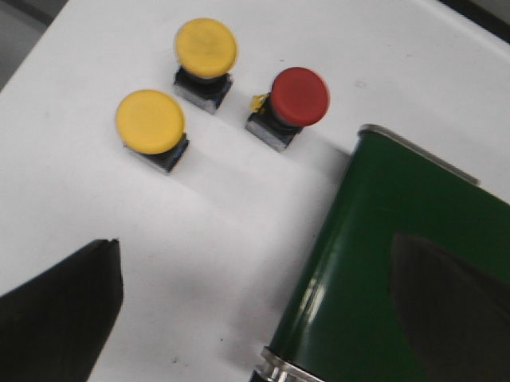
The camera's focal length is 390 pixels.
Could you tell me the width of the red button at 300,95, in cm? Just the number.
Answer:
4
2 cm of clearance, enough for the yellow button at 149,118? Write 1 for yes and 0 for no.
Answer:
0
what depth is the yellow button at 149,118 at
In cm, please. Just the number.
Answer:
22
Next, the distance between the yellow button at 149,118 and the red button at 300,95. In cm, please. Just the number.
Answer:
9
